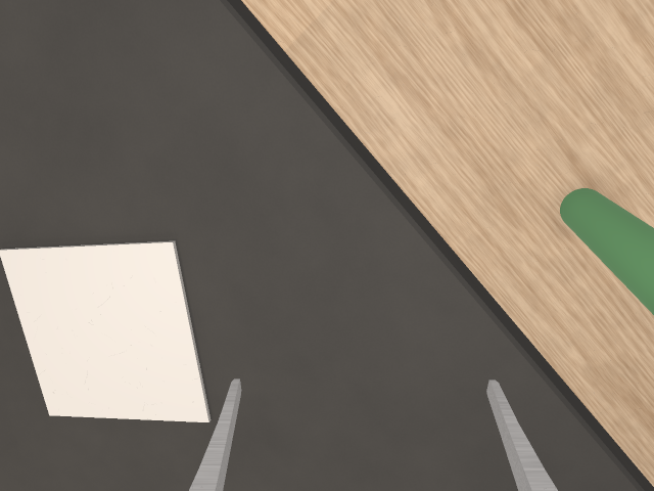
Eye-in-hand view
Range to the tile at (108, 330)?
26.4 centimetres from the camera.

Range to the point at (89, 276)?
25.6 centimetres from the camera.

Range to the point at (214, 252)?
24.0 centimetres from the camera.

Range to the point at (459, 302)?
22.2 centimetres from the camera.

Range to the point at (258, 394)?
26.0 centimetres from the camera.

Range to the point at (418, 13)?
101.0 centimetres from the camera.

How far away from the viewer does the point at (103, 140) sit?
Maybe 23.4 centimetres.

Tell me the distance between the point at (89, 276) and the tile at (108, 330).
I get 3.1 centimetres.

